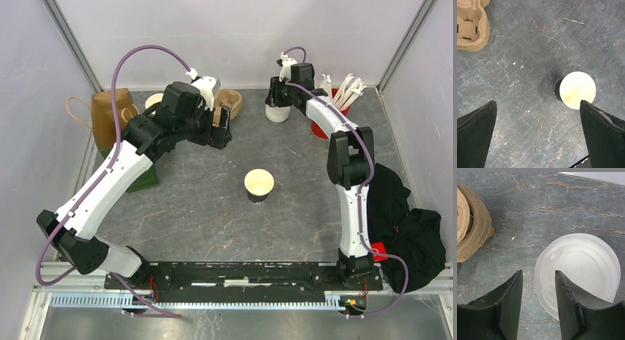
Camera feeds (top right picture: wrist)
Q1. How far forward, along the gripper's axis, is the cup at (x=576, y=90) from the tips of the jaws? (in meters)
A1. 0.136 meters

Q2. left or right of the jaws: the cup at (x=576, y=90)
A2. right

